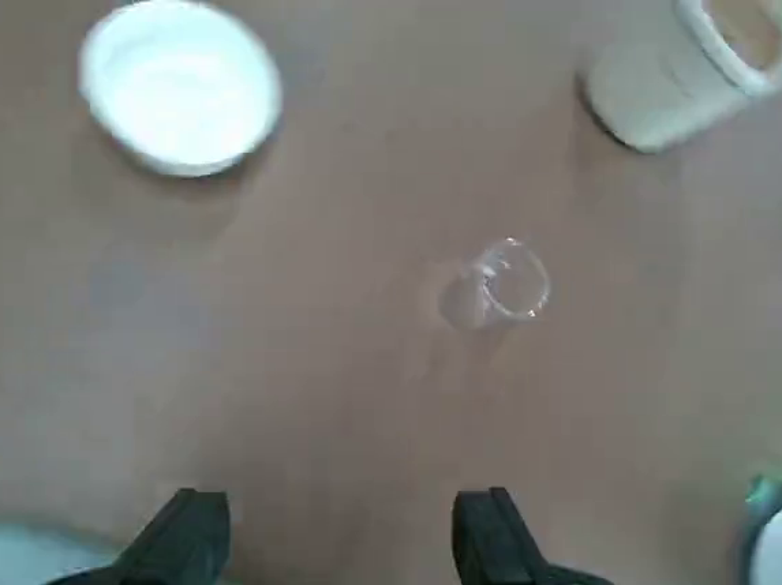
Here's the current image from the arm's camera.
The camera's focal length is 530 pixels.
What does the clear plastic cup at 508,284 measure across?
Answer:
Around 2.8 inches.
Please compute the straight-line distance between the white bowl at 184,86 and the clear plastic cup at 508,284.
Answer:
Around 12.0 inches.
